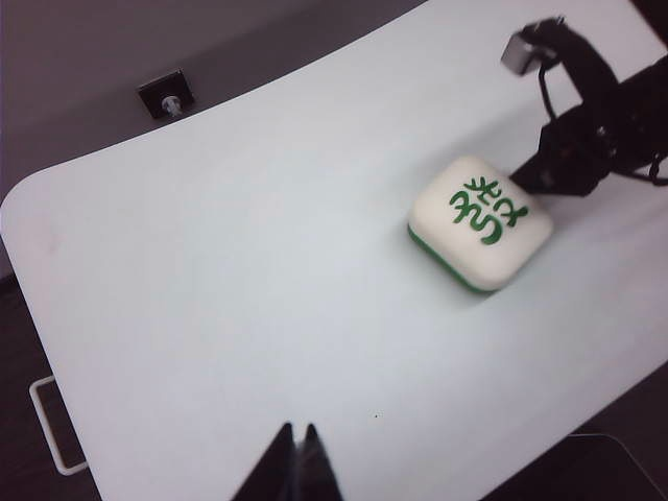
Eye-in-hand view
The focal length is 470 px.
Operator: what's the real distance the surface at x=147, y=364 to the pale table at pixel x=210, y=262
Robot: 10.3 cm
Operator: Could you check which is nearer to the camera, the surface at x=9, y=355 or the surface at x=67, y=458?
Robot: the surface at x=67, y=458
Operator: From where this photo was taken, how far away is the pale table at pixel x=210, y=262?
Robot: 44.1 cm
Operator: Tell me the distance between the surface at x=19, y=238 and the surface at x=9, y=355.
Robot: 82.9 cm
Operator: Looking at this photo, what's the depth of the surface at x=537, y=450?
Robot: 37.6 cm
